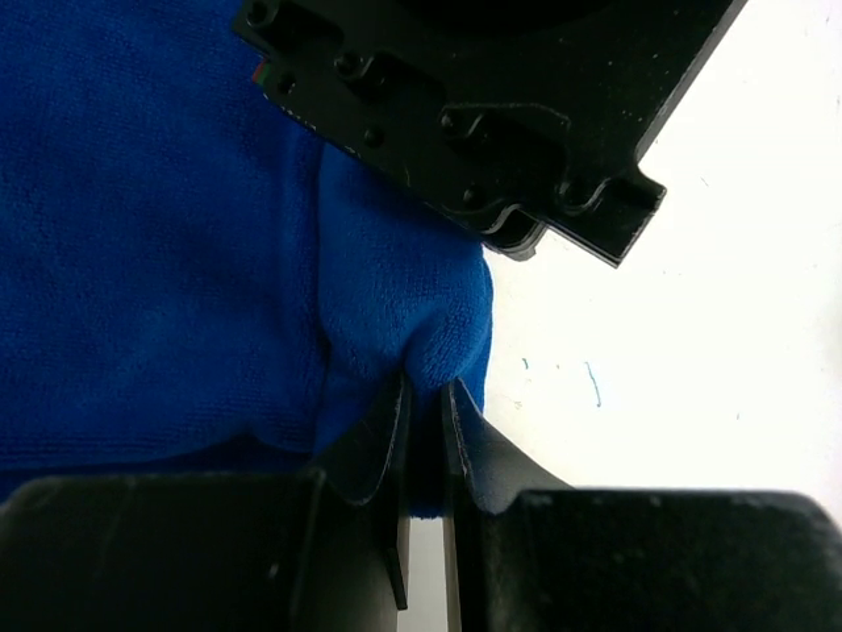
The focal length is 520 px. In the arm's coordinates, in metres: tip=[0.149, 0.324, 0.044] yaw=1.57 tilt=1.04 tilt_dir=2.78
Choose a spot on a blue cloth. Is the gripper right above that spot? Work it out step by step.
Blue cloth: at (217, 286)
Where the gripper would land: (381, 382)
Offset right in the picture ~ -0.054 m
Offset up in the picture ~ 0.028 m
Picture right, in the arm's axes = (cos(yaw), sin(yaw)) = (cos(1.57), sin(1.57)) = (0.001, 1.000)
Picture up, in the arm's axes = (-sin(yaw), cos(yaw)) = (-1.000, 0.001)
Move = offset right * picture right + offset up * picture up = -0.054 * (0.001, 1.000) + 0.028 * (-1.000, 0.001) = (-0.028, -0.054) m
New position = tip + move = (0.149, 0.324) + (-0.028, -0.054) = (0.121, 0.270) m
Distance to move = sqrt((-0.028)**2 + (-0.054)**2) = 0.061 m
Lined up (within 0.02 m)? 0.061 >= 0.02, so no
